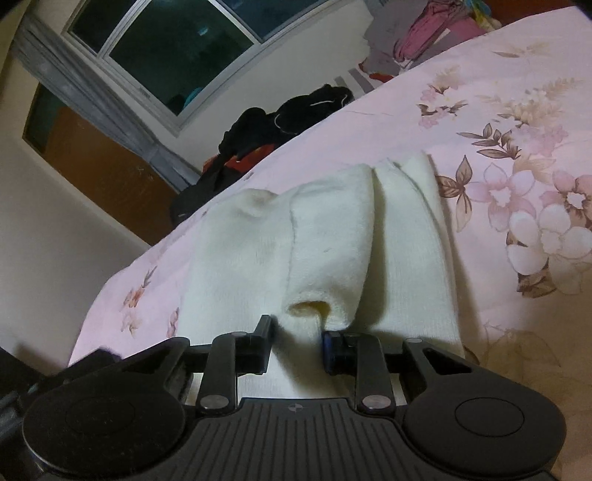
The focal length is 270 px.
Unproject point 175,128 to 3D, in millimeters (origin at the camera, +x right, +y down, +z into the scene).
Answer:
(-874, -942, 1763)

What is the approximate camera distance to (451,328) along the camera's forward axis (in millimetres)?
102

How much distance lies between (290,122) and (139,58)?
1.417 metres

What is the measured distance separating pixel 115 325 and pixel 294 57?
1719 millimetres

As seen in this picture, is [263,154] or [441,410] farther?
[263,154]

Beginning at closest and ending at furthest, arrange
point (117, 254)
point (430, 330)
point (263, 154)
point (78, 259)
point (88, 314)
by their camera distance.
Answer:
point (430, 330), point (88, 314), point (263, 154), point (78, 259), point (117, 254)

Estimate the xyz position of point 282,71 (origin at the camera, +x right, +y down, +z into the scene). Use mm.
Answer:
(-72, -1180, 1485)

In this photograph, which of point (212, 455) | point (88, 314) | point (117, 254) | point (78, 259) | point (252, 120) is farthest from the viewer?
point (117, 254)

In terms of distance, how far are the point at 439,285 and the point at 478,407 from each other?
2.97 inches

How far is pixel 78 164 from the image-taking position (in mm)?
1846

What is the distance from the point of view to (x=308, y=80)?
1518 mm

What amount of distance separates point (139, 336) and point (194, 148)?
182.8 cm

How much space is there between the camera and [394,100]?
0.279m

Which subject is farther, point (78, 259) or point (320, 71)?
point (78, 259)

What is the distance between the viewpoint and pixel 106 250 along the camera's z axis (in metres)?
2.257

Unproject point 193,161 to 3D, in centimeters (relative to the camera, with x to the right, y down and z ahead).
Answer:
(-76.5, -72.0, 194.2)

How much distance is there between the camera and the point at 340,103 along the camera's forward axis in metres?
1.055

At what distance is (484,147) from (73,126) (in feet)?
8.729

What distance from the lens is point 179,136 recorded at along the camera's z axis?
1.806 meters

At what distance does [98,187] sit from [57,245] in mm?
676

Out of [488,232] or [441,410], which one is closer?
[441,410]

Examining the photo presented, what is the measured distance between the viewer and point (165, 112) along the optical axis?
66.33 inches

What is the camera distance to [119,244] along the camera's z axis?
2.400m
